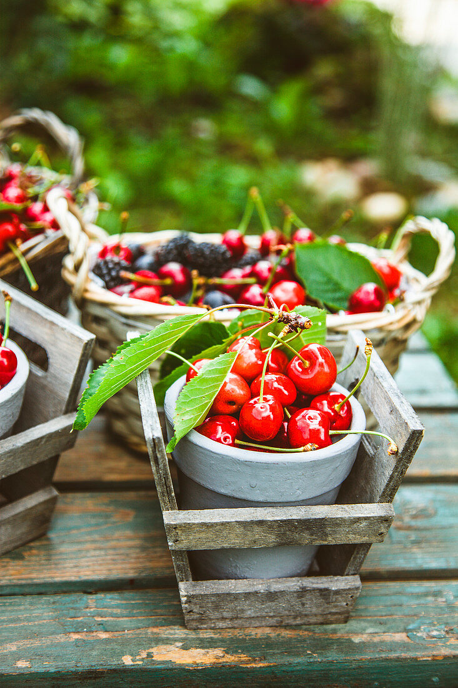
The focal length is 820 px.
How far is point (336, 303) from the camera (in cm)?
52.3
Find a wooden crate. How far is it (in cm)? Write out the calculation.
Position in the image: (292, 523)
Edges: (182, 607), (419, 421)
Span in pixels = √((419 − 182)² + (607 − 421)²) = 301 px
Real span ≈ 14.7 cm
Depth = focal length × real span / span in pixels = 820 × 14.7 / 301 = 40.0 cm
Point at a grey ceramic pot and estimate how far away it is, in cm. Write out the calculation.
Position in the image: (258, 489)
Edges: (179, 504), (348, 473)
Span in pixels = √((348 − 179)² + (504 − 473)²) = 172 px
Real span ≈ 8.1 cm
Depth = focal length × real span / span in pixels = 820 × 8.1 / 172 = 38.6 cm
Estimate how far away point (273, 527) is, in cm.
38.5
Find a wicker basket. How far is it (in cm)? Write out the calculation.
Position in the image: (149, 316)
Edges: (82, 316), (435, 291)
Span in pixels = √((435 − 82)² + (316 − 291)²) = 354 px
Real span ≈ 21.7 cm
Depth = focal length × real span / span in pixels = 820 × 21.7 / 354 = 50.3 cm
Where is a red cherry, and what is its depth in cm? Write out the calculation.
Position in the image: (313, 370)
Edges: (303, 393), (322, 344)
Span in pixels = √((322 − 303)² + (393 − 344)²) = 53 px
Real span ≈ 2.5 cm
Depth = focal length × real span / span in pixels = 820 × 2.5 / 53 = 38.7 cm
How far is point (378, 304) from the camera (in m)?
0.509
